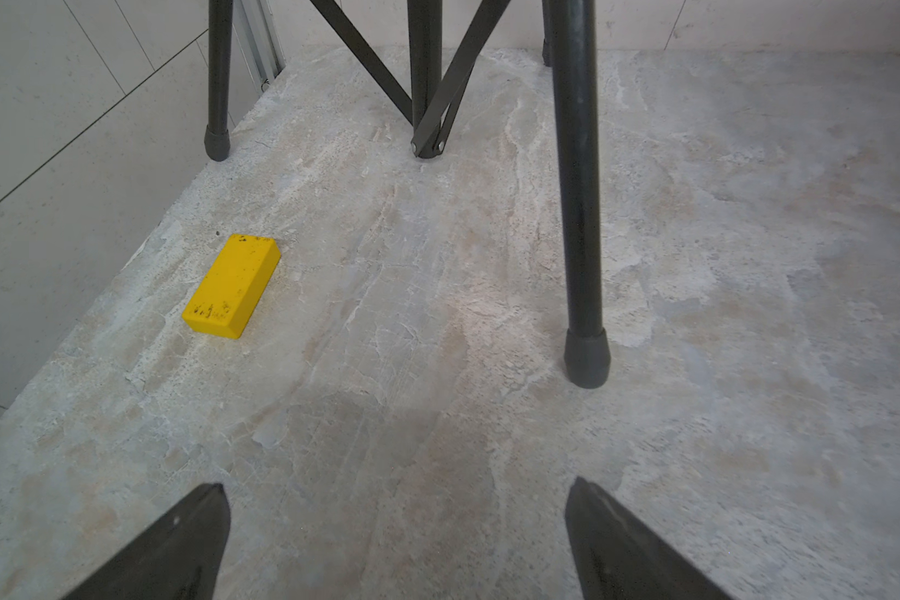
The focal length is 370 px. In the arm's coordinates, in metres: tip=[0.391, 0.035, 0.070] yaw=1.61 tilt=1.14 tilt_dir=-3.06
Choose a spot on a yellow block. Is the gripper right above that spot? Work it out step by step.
Yellow block: at (218, 311)
Going straight down, the gripper lands at: (412, 531)
Gap right in the image ≈ -0.101 m
Gap up in the image ≈ 0.094 m
Image right, in the arm's axes = (cos(yaw), sin(yaw)) = (cos(1.61), sin(1.61)) = (-0.039, 0.999)
Image up, in the arm's axes = (-sin(yaw), cos(yaw)) = (-0.999, -0.039)
Move = gap right * image right + gap up * image up = -0.101 * (-0.039, 0.999) + 0.094 * (-0.999, -0.039) = (-0.090, -0.105) m
Goal = tip + move = (0.391, 0.035) + (-0.090, -0.105) = (0.301, -0.070) m
Distance to move = sqrt((-0.090)^2 + (-0.105)^2) = 0.138 m
Lined up (within 0.02 m)? 0.138 >= 0.02, so no
